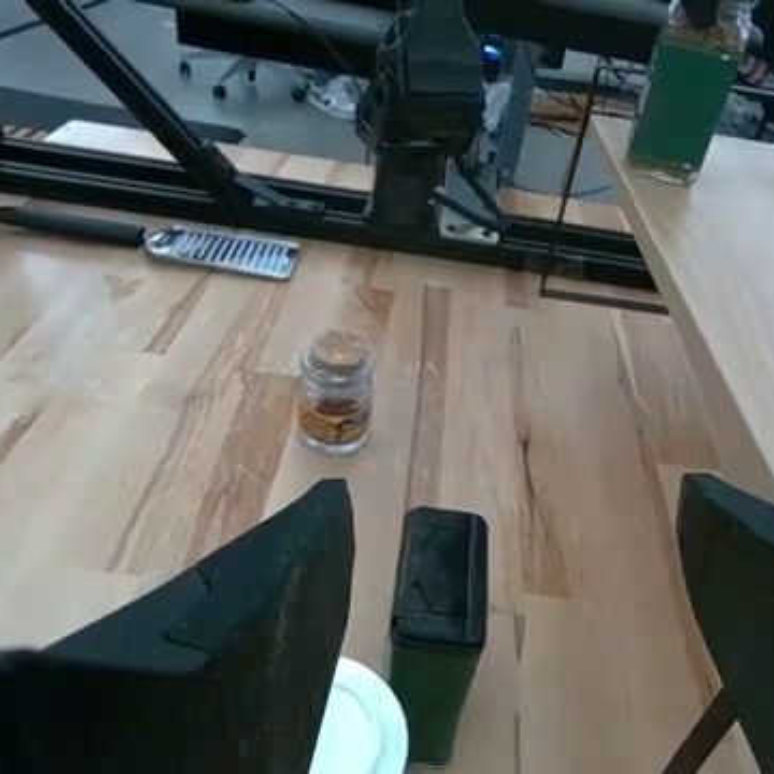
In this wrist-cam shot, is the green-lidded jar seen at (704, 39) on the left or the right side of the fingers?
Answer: My answer: right.
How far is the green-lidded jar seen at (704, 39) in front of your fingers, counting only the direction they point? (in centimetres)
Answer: 30 centimetres.
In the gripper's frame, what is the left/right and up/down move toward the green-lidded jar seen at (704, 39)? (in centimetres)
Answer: Shift 12 centimetres right and 10 centimetres up.
